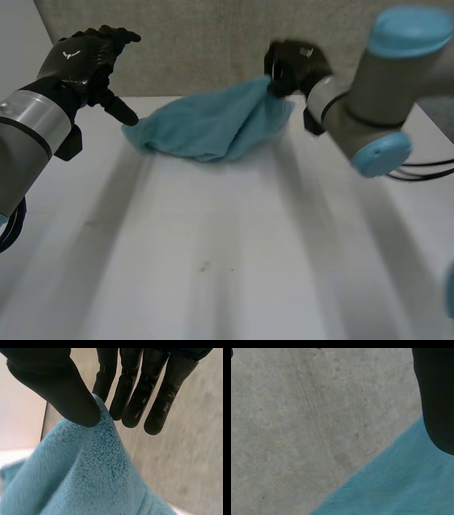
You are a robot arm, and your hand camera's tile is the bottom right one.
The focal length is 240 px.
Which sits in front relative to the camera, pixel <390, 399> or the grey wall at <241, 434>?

the grey wall at <241, 434>

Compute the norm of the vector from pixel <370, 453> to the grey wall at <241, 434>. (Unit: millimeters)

376 millimeters

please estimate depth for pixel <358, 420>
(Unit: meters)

0.724 meters

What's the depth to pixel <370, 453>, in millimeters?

745 millimeters

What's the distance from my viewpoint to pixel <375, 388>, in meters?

0.744 meters

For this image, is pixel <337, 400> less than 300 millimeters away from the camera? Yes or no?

no

